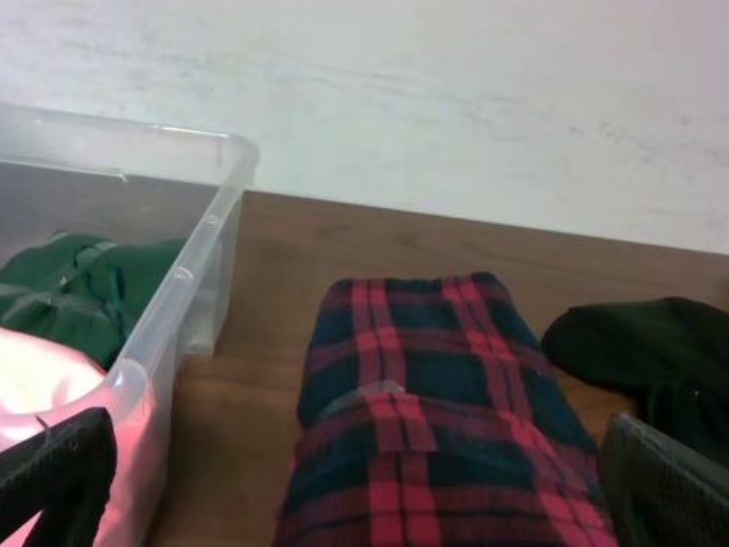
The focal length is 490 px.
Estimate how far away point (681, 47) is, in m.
0.544
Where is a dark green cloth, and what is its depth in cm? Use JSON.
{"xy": [67, 295], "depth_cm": 28.3}
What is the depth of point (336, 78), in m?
0.549
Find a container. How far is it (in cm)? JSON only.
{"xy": [17, 173], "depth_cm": 35.1}
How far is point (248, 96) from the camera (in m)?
0.555
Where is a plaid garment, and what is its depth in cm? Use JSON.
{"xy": [445, 448], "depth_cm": 23.0}
